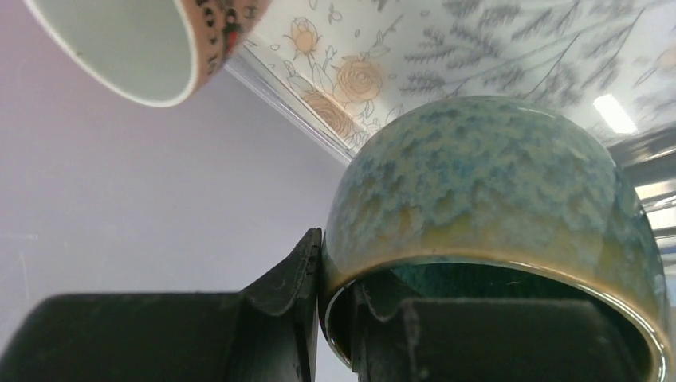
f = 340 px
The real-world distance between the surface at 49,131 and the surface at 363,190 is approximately 180 millimeters.
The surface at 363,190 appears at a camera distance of 102 millimeters.
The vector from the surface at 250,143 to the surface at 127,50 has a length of 120 millimeters.
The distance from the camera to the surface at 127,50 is 129 millimeters.
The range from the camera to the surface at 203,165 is 228 millimeters.
